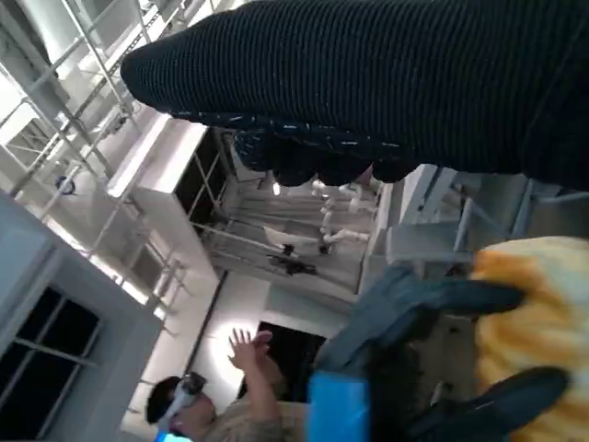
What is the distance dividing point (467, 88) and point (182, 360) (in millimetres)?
4576

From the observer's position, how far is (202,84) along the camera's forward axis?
0.11 meters

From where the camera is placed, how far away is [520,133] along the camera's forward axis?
0.319ft

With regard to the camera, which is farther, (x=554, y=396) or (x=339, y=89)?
(x=554, y=396)

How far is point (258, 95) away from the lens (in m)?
0.11

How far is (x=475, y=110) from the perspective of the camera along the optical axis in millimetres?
98

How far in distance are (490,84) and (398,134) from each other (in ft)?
0.08

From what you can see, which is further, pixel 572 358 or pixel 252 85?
pixel 572 358

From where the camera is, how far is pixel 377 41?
102mm

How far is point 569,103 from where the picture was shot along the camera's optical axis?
88 mm

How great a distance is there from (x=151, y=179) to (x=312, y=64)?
3.40 metres

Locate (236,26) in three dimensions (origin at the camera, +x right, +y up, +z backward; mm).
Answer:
(-17, 58, -111)

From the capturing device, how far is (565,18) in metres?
0.08

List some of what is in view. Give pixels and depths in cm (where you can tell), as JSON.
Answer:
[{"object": "person", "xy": [234, 407]}, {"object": "bread", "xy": [538, 322]}, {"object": "glove", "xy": [368, 83], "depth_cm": 10.4}]

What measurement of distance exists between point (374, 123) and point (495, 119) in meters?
0.03

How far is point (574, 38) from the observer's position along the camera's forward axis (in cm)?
8.2

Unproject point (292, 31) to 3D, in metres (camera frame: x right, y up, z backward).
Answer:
(0.000, 0.055, -0.108)
